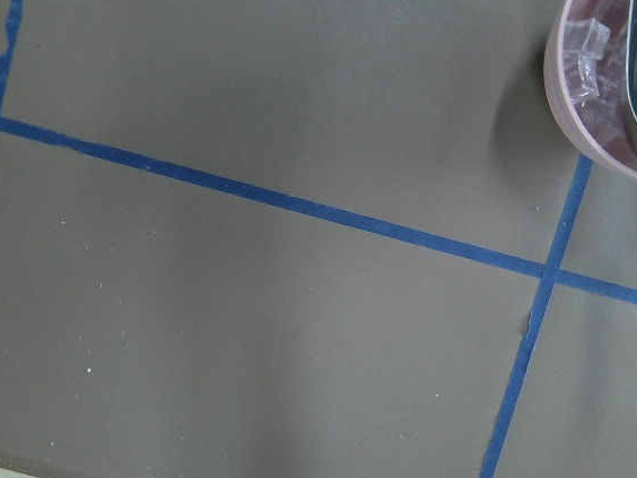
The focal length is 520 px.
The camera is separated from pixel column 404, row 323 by 365mm.
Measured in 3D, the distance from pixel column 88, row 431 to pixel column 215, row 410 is 93mm.
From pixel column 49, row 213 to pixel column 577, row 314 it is 375mm.
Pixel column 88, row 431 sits 374mm from the camera.
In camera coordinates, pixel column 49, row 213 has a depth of 363mm.
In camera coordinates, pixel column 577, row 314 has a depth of 363mm.
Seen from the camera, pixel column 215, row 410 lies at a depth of 371mm.
